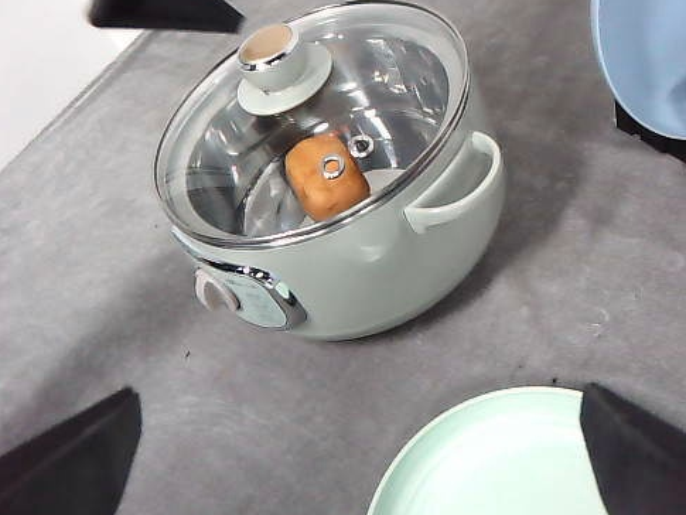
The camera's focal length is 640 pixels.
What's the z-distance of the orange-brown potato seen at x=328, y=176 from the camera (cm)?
46.3 cm
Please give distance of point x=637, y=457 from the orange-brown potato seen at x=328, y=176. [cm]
37.9 cm
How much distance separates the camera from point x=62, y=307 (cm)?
64.3 cm
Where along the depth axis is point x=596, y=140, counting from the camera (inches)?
20.3 in
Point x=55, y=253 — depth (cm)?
70.4 cm
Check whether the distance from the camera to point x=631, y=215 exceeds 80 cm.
No
